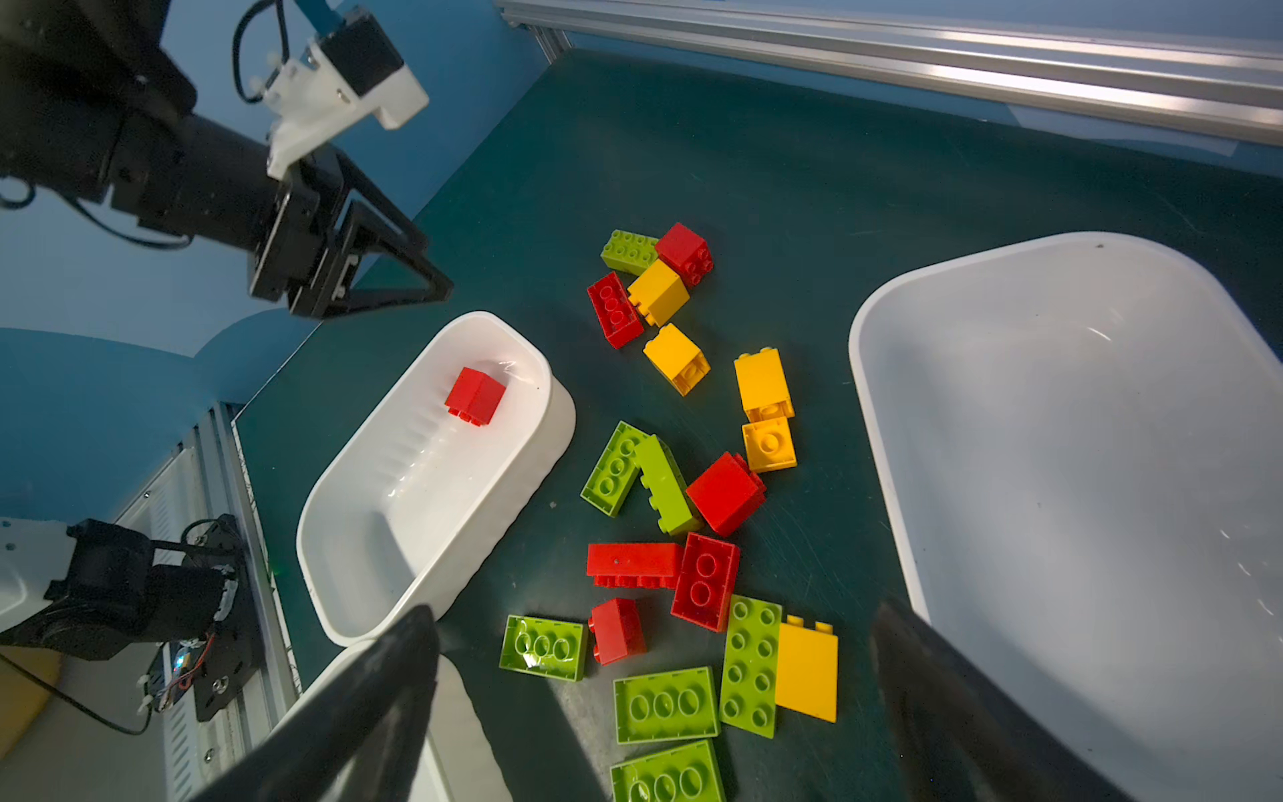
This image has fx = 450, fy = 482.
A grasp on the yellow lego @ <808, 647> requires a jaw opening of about 32 millimeters.
